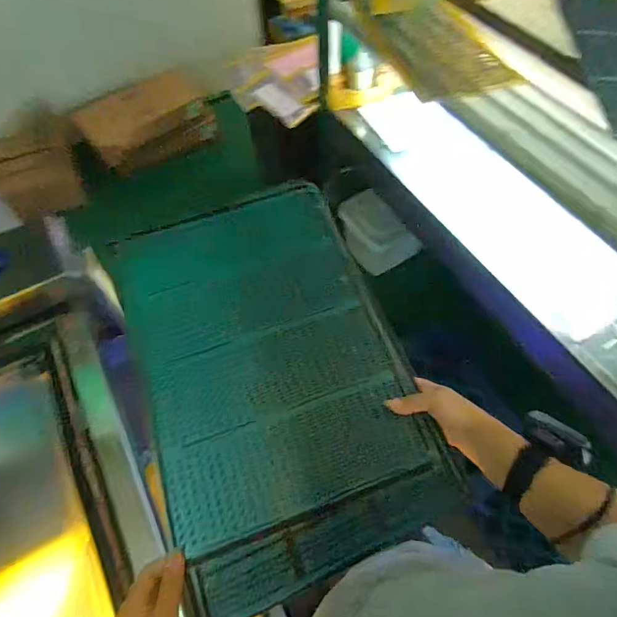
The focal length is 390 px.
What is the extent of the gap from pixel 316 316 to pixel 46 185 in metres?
1.85

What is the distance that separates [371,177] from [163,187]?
1390 millimetres

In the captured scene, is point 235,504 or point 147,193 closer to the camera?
point 235,504

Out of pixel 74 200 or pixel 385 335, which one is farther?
pixel 74 200

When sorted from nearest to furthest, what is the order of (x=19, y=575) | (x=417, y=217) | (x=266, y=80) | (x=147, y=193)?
(x=19, y=575)
(x=417, y=217)
(x=266, y=80)
(x=147, y=193)

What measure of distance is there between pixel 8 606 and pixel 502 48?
1.48m

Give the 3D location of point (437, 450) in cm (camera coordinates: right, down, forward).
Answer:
(16.0, 17.7, 47.9)

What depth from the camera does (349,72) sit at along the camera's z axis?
4.440 feet

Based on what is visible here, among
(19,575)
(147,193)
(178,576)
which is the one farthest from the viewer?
(147,193)

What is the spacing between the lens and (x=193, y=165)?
2.35 metres

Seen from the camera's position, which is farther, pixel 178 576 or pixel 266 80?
pixel 266 80

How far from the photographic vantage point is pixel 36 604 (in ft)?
2.46

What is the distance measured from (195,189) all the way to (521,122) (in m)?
1.95

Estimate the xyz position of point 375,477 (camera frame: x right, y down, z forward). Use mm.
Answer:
(83, 207, 474)

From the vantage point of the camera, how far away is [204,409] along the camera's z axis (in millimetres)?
501

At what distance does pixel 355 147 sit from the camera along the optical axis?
65.45 inches

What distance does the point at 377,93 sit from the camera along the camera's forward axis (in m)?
1.43

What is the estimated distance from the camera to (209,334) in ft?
1.80

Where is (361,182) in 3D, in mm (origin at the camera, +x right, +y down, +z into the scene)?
(235, -547, 1730)

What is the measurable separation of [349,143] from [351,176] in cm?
13.7

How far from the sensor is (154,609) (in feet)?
1.31

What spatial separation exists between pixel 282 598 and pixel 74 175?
207.1 centimetres

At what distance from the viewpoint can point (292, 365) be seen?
514 mm
